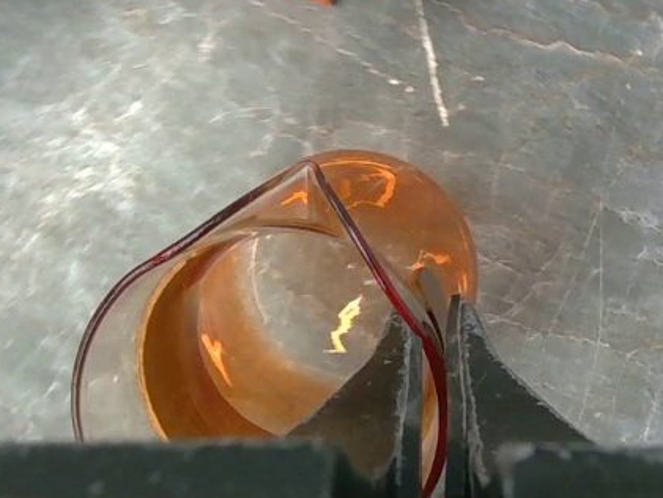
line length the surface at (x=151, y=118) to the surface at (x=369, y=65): 91 millimetres
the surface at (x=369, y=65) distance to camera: 280 millimetres
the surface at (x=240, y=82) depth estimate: 286 millimetres
